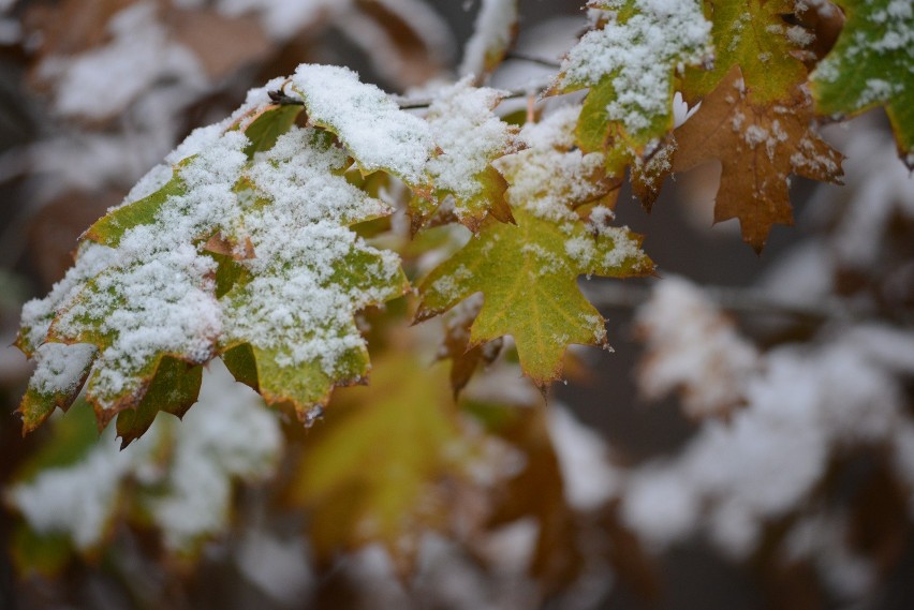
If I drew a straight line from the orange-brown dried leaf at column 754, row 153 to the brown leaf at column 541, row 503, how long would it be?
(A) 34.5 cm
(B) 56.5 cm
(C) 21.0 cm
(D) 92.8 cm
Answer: (C)
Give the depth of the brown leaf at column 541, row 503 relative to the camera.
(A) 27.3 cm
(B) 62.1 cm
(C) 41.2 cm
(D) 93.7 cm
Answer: (C)
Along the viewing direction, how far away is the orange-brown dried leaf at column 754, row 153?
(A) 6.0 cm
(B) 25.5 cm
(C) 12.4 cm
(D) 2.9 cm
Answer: (B)
